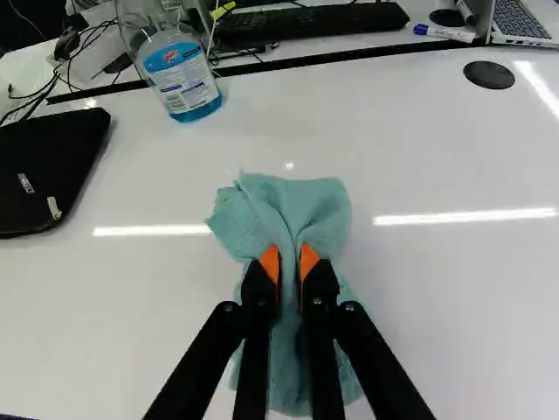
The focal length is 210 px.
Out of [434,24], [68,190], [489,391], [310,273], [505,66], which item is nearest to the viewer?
[310,273]

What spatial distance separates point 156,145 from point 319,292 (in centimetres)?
41.8

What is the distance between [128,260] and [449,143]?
20.14 inches

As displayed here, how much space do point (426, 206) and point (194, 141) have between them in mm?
398

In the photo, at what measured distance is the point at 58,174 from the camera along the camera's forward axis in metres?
0.338

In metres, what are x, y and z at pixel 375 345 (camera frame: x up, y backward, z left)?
(-0.062, -0.101, -0.043)

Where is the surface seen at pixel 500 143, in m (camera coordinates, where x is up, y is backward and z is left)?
(0.115, -0.314, -0.330)

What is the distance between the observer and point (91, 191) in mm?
358

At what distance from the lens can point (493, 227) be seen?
0.854 feet

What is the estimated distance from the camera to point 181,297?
26.4 centimetres

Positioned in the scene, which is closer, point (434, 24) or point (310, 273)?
point (310, 273)

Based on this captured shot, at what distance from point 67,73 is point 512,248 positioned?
946 mm

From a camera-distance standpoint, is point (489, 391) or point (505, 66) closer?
point (489, 391)

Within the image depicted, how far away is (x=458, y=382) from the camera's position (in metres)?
0.198

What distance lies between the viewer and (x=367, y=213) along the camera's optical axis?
28.7 cm

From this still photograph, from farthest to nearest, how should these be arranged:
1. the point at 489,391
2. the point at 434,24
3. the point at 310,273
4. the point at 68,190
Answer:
the point at 434,24, the point at 68,190, the point at 489,391, the point at 310,273

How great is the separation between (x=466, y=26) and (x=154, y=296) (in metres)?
0.805

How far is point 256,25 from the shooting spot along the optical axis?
18.48 inches

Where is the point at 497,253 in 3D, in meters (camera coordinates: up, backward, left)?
(-0.043, -0.247, -0.253)

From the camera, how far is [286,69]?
0.455 metres

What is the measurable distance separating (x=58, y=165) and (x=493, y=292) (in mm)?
658

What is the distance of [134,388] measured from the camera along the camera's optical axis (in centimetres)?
22.4

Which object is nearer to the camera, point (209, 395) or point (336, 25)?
point (209, 395)
